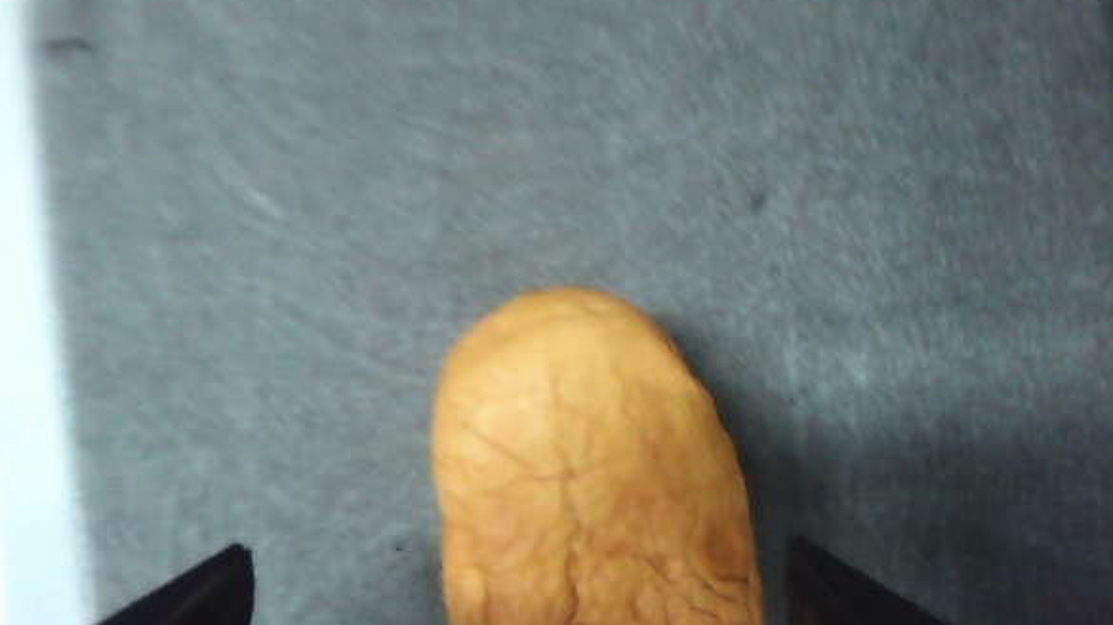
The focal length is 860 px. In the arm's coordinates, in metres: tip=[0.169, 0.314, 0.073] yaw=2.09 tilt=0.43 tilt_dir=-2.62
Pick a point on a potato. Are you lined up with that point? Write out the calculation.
Potato: at (601, 578)
Going straight down, the gripper lands at: (524, 559)
Gap right in the picture ≈ 0.012 m
Gap up in the picture ≈ -0.002 m
Picture right, in the arm's axes = (cos(yaw), sin(yaw)) = (cos(2.09), sin(2.09)) = (-0.496, 0.868)
Picture up, in the arm's axes = (-sin(yaw), cos(yaw)) = (-0.868, -0.496)
Move = gap right × picture right + gap up × picture up = 0.012 × (-0.496, 0.868) + (-0.002) × (-0.868, -0.496) = (-0.004, 0.011) m
New position = tip + move = (0.169, 0.314) + (-0.004, 0.011) = (0.165, 0.325) m
Distance to move = √((-0.004)² + 0.011²) = 0.012 m
Lined up (within 0.02 m)? 0.012 < 0.02, so yes
